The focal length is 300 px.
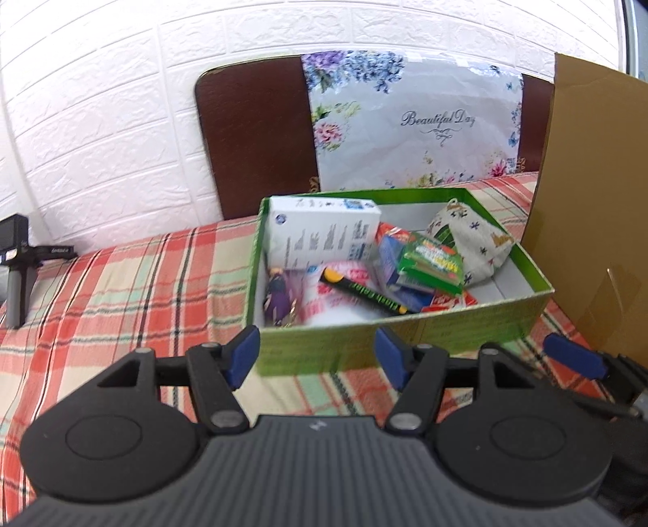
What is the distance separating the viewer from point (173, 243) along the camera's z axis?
437mm

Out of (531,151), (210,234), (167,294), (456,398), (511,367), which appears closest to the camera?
(511,367)

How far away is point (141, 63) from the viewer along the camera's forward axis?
1.054 feet

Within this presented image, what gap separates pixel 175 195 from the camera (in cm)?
45.9

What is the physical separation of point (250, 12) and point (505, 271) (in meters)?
0.484

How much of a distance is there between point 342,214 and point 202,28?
13.72 inches

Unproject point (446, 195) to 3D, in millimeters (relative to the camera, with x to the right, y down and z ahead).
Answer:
(176, -88, 374)

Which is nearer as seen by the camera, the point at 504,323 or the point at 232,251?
the point at 504,323

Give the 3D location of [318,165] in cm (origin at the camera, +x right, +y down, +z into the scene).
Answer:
(0.3, -15.5, 47.0)

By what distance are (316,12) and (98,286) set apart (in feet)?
1.719

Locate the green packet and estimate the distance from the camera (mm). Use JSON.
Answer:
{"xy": [431, 260], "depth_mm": 252}

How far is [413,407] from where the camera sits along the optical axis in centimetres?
6.4

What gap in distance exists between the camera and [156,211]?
46.5cm

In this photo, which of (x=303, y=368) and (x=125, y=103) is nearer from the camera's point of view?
(x=303, y=368)

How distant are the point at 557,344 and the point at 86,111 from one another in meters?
0.632

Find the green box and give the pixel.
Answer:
(405, 337)

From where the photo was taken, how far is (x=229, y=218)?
493mm

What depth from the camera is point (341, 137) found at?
1.475 ft

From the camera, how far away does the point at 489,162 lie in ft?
1.778
